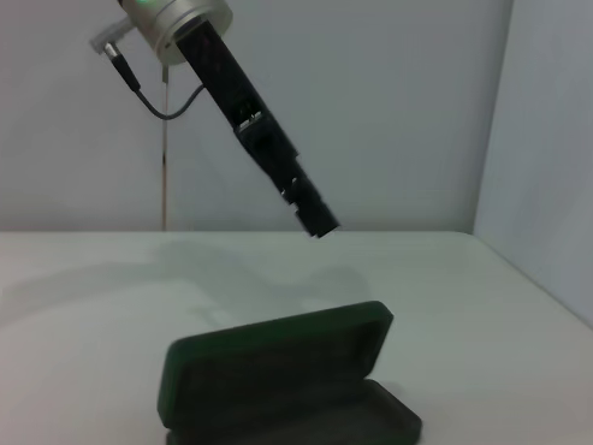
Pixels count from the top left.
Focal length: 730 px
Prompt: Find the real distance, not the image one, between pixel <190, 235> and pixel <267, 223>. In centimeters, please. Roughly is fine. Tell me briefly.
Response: Pixel <190, 235> and pixel <267, 223> sit about 10 cm from each other.

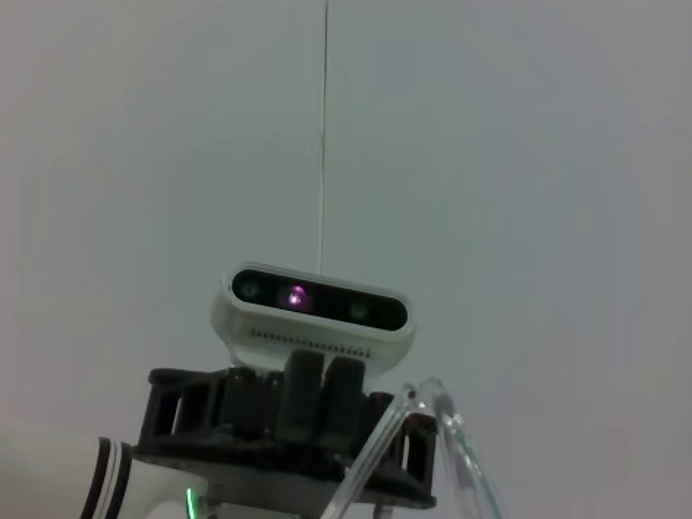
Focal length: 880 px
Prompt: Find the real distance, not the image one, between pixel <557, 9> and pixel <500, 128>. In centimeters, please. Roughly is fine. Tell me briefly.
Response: Pixel <557, 9> and pixel <500, 128> sit about 11 cm from each other.

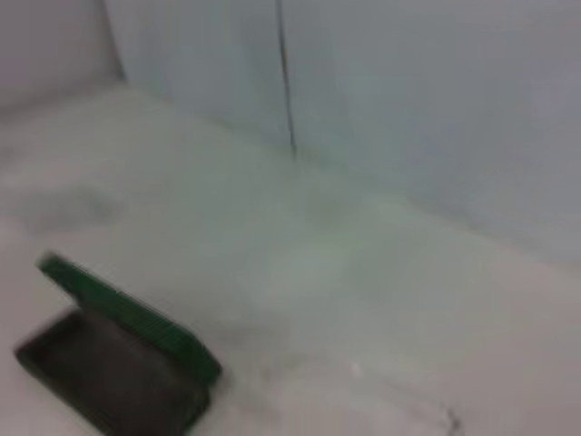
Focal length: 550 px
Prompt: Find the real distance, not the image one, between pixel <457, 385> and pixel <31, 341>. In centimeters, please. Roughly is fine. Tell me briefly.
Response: Pixel <457, 385> and pixel <31, 341> sit about 33 cm from each other.

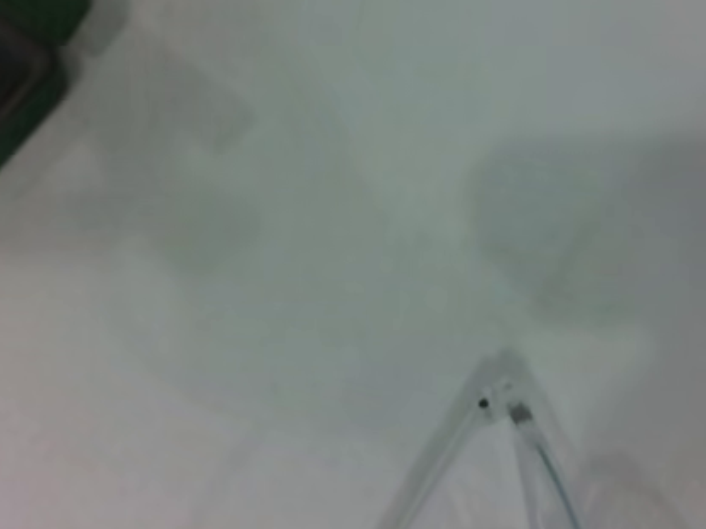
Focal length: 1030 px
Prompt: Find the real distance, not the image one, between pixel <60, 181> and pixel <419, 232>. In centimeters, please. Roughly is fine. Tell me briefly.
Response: Pixel <60, 181> and pixel <419, 232> sit about 10 cm from each other.

